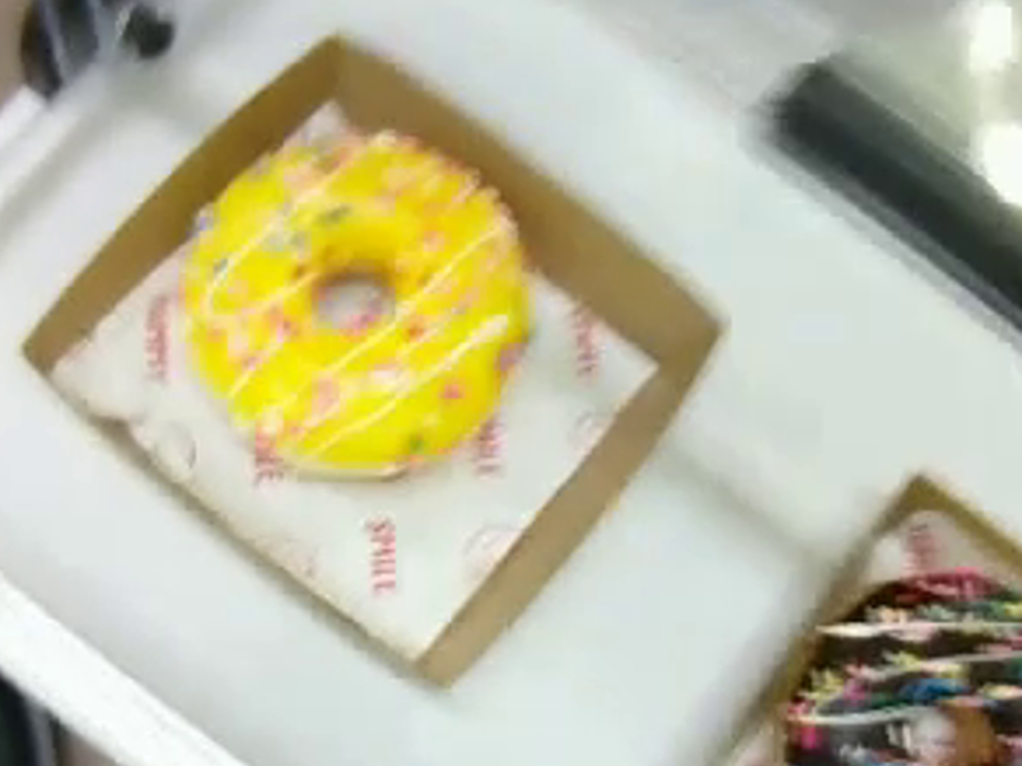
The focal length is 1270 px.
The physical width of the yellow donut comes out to 8.9 cm.
